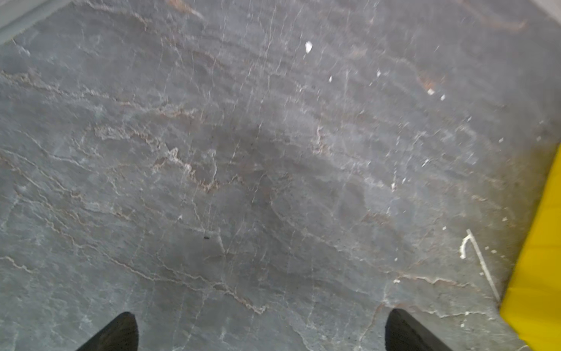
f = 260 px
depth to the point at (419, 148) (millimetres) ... 237
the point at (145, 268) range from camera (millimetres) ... 144
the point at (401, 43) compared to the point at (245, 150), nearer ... point at (245, 150)
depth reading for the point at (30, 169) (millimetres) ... 141
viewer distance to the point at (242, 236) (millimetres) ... 167
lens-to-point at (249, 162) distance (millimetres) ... 184
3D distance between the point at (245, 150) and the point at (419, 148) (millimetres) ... 157
